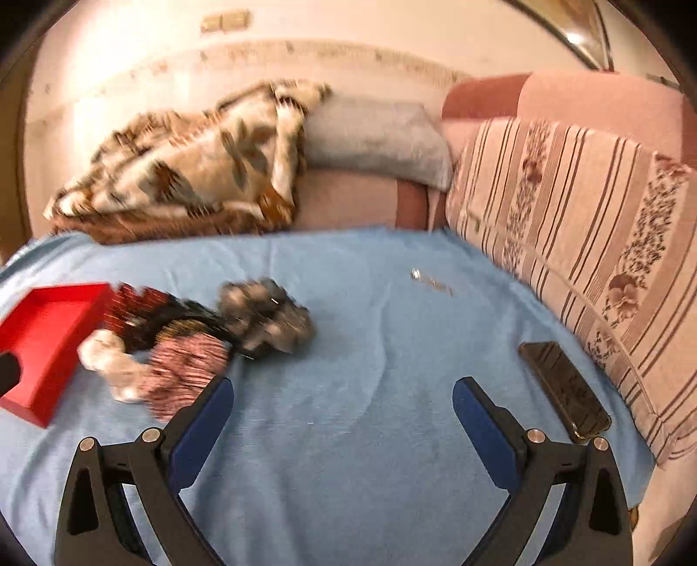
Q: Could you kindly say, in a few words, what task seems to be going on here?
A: Possibly tidying small items
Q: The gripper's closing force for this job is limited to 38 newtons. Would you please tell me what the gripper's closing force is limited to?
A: The gripper's closing force is limited to 38 newtons.
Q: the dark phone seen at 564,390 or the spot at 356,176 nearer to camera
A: The dark phone seen at 564,390 is nearer the lens.
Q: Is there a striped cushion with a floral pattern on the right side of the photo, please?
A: Yes, there is.
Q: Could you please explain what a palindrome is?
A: A palindrome is a word or phrase that reads the same forwards and backwards, such as "level".
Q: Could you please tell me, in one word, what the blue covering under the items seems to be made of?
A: Fabric
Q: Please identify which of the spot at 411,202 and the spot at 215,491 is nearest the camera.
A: The nearer one is the spot at 215,491.
